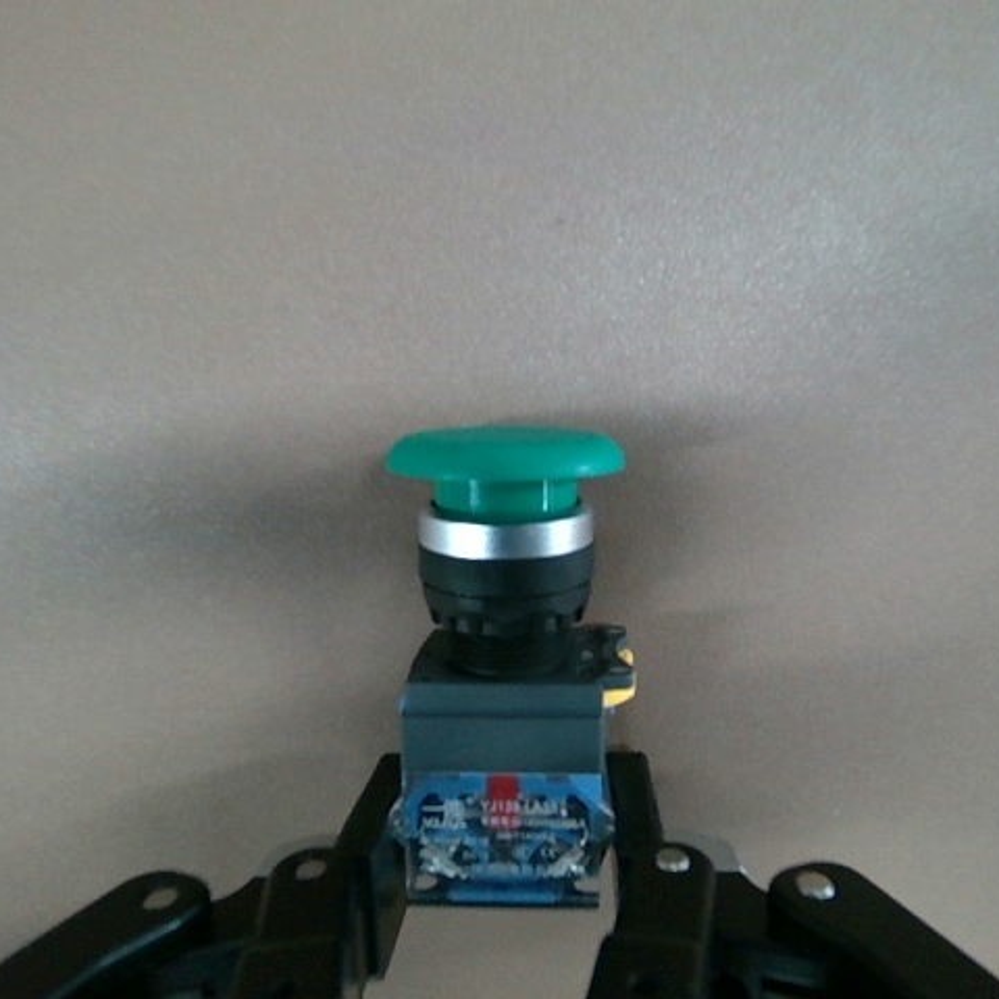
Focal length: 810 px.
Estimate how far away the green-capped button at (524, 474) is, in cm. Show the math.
Physical size ≈ 3.3 cm
Edges: (402, 474), (604, 474)
Apparent size = 604 − 402 = 202 px
Depth = focal length × physical size / apparent size = 810 × 3.3 / 202 = 13.2 cm
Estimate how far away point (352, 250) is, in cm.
14.6
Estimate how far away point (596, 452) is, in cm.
13.0
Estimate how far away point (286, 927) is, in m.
0.099
